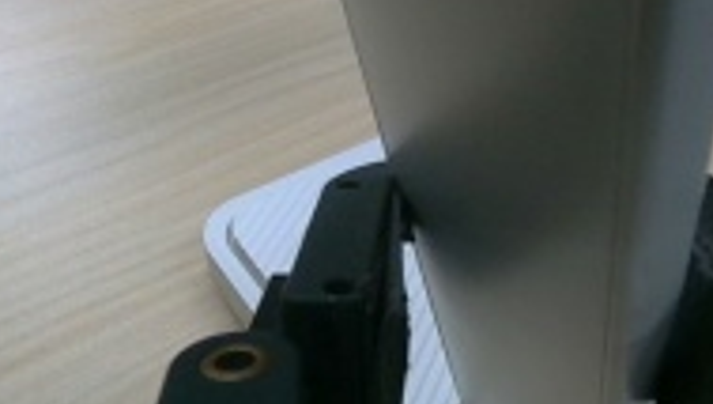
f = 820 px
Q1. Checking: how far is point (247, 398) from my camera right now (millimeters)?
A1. approx. 66mm

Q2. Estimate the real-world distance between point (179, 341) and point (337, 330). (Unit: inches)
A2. approx. 6.7in

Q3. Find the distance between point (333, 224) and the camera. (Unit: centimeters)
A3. approx. 9.1cm

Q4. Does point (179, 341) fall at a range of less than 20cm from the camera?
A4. nope

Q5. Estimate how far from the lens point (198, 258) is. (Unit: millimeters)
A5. approx. 259mm

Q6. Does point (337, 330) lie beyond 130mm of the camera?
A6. nope

